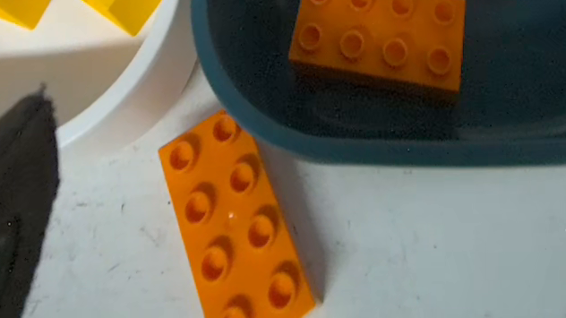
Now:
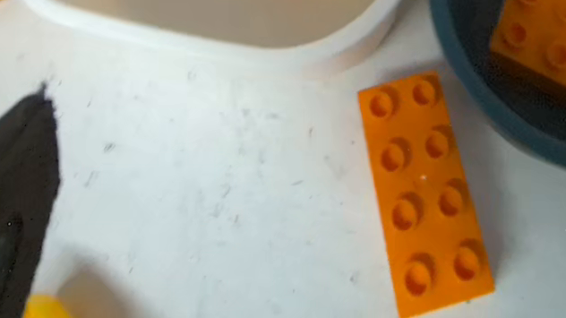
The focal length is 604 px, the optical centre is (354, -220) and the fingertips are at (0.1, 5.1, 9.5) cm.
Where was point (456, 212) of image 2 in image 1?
[267, 240]
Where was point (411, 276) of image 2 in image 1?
out of view
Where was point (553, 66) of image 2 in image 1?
[348, 58]
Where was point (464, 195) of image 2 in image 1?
[274, 219]
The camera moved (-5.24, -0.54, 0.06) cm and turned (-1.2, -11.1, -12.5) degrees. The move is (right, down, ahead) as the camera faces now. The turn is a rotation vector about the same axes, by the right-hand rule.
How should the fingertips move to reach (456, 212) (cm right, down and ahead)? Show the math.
Same point in image 1: (267, 240)
Lens distortion: small
Without the rotation = (267, 240) rotated by (1.2, 11.1, 12.5) degrees = (292, 194)
Disparity in x = 292 - 456 = -164 px
Pixels from centre = 292 - 354 = -62 px
Depth = (focal length · move right - pixels from centre · move ahead) / disparity = (604 · (-5.24) - (-62) · 0.06) / (-164) = (-3164.96 - (-3.72)) / (-164) = -3161.24 / (-164) = 19.3 cm
Right of the camera ≈ 3.3 cm
Down from the camera ≈ 12.9 cm
From the fingertips = (right, down, depth) - fingertips = (3.3, 12.9, 19.3) - (0.1, 5.1, 9.5) = (3.2, 7.8, 9.8) cm
Between the fingers? no
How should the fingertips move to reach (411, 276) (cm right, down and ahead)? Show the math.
Same point in image 1: out of view, so can't triangulate
Depth ≈ 19.1 cm
Right of the camera ≈ 1.8 cm
Down from the camera ≈ 14.7 cm
From the fingertips = (right, down, depth) - fingertips = (1.8, 14.7, 19.1) - (0.1, 5.1, 9.5) = (1.7, 9.6, 9.6) cm
Between the fingers? no
